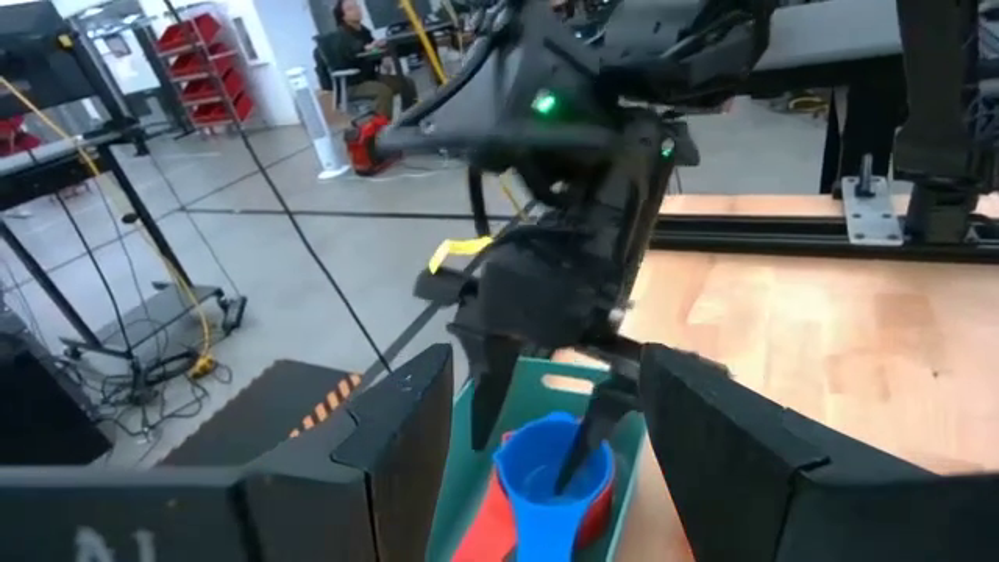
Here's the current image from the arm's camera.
How far away is the blue cup from the hand's fingertips? Reply in plain English.
Answer: Close to 29.1 centimeters.
